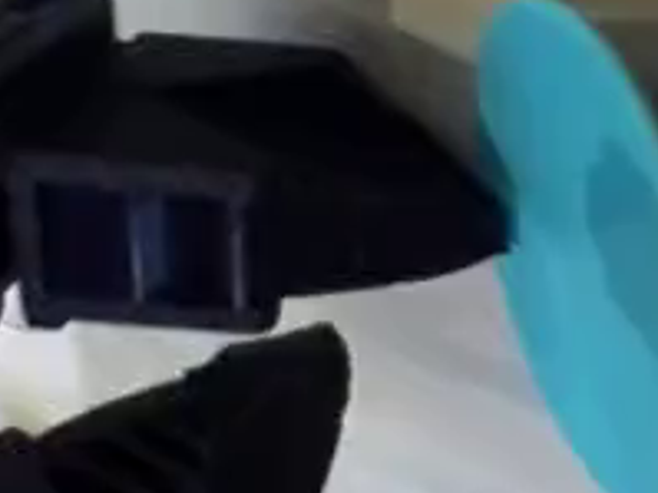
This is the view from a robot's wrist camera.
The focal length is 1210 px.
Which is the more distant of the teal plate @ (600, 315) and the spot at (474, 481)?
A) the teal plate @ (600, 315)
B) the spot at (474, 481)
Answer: B)
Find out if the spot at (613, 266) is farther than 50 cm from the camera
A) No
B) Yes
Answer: A)
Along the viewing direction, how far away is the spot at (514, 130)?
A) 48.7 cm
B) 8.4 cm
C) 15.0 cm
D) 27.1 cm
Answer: D)
